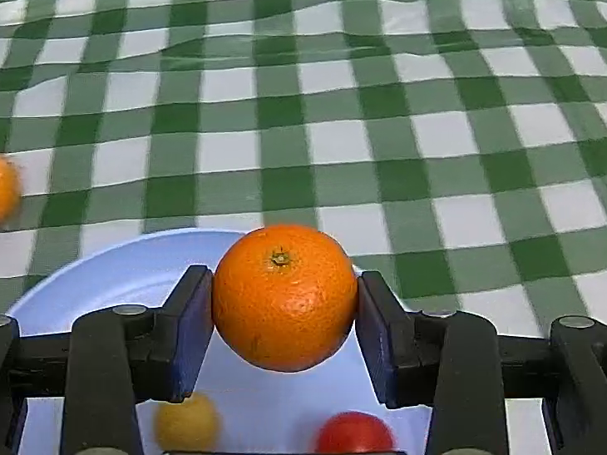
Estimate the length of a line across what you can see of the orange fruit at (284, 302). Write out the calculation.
Physical span ≈ 3.3 cm
Endpoints: (284, 225), (284, 371)
Span in pixels = 371 − 225 = 146 px
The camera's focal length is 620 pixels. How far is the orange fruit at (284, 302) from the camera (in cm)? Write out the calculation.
Distance from the camera = focal length × physical span / span in pixels = 620 × 3.3 / 146 = 14.0 cm
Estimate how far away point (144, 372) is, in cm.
9.1
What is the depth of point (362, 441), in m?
0.203
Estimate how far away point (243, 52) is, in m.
0.413
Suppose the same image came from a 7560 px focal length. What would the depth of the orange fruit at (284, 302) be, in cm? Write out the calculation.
Distance from the camera = focal length × physical span / span in pixels = 7560 × 3.3 / 146 = 170.9 cm
